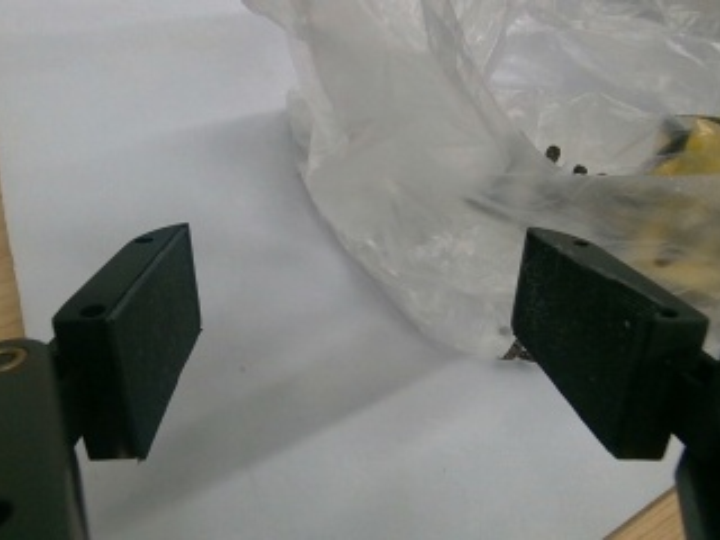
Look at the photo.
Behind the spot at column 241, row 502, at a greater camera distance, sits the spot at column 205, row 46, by 10.8 cm.
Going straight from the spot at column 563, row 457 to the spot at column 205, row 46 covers 23.6 cm.
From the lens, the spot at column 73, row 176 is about 17.6 cm away.
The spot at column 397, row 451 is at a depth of 14.9 cm.
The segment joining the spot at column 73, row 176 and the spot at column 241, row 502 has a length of 13.3 cm.
